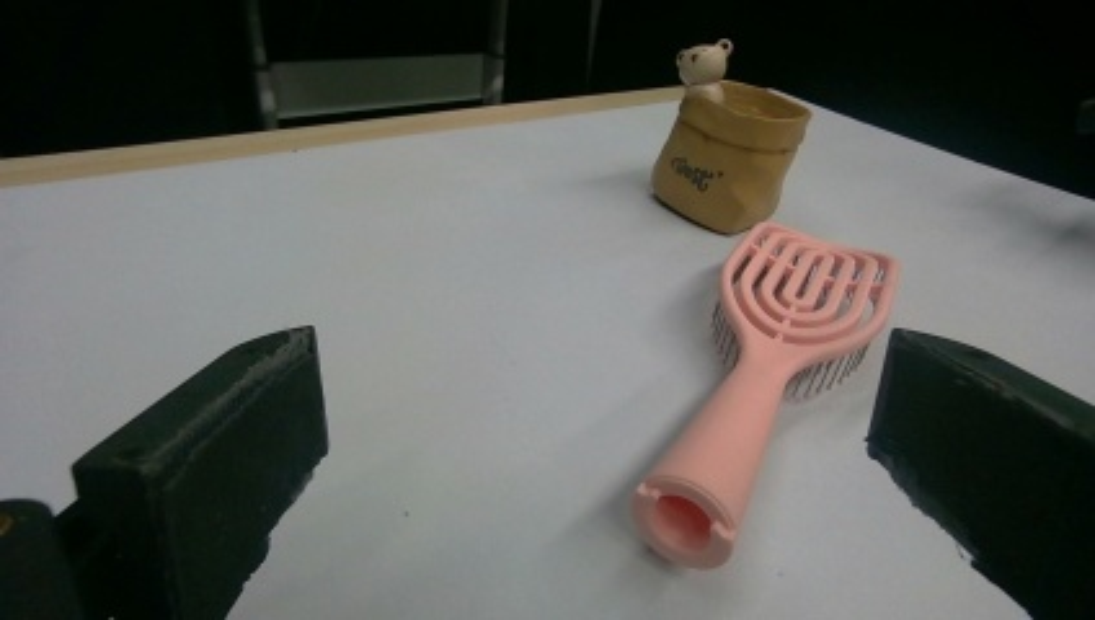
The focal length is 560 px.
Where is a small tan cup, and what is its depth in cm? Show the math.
Pixel: (734, 138)
Opposite edges: (671, 131), (784, 178)
Size in pixels = sqrt((784 - 671)^2 + (178 - 131)^2) = 122 px
Physical size ≈ 7.6 cm
Distance = focal length * physical size / size in pixels = 560 * 7.6 / 122 = 34.9 cm
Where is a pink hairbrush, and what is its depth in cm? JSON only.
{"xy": [807, 290], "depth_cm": 26.3}
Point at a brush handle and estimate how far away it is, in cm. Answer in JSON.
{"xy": [690, 499], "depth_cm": 15.8}
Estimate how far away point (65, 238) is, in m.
0.268
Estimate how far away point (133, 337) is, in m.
0.222
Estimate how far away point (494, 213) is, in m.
0.350
